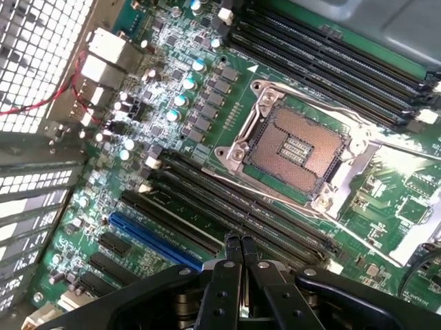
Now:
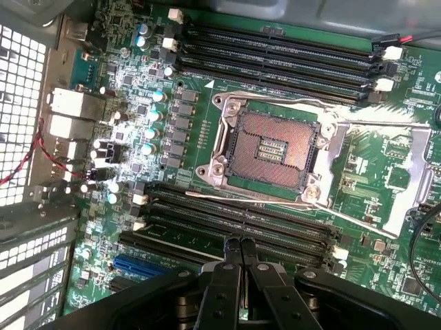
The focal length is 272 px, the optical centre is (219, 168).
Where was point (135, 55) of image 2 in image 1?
[185, 17]
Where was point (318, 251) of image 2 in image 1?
[312, 259]
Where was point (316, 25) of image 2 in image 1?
[377, 38]
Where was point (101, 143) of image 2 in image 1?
[128, 96]
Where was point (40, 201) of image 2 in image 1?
[53, 138]
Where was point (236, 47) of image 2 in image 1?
[290, 38]
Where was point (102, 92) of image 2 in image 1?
[143, 45]
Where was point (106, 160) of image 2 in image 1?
[128, 115]
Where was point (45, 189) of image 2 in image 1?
[61, 127]
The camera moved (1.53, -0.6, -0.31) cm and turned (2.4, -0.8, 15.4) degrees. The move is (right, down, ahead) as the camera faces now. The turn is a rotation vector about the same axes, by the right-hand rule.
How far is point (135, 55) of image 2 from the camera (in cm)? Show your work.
Same point in image 1: (185, 17)
Lens distortion: small
With the camera's turn undone = (185, 17) rotated by (-2.4, 0.8, -15.4) degrees = (153, 45)
Parallax in x = 153 - 135 = 18 px
Pixels from centre = 153 - 219 = -66 px
Depth = (focal length × move right - pixels from centre × move ahead) / parallax = (272 × 1.53 - (-66) × (-0.31)) / 18 = (416.16 - 20.46) / 18 = 395.7 / 18 = 22.0 cm
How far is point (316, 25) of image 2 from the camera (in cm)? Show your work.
Same point in image 1: (377, 38)
Lens distortion: small
With the camera's turn undone = (377, 38) rotated by (-2.4, 0.8, -15.4) degrees = (340, 14)
Parallax in x = 340 - 316 = 24 px
Pixels from centre = 340 - 219 = 121 px
Depth = (focal length × move right - pixels from centre × move ahead) / parallax = (272 × 1.53 - 121 × (-0.31)) / 24 = (416.16 - (-37.51)) / 24 = 453.67 / 24 = 18.9 cm
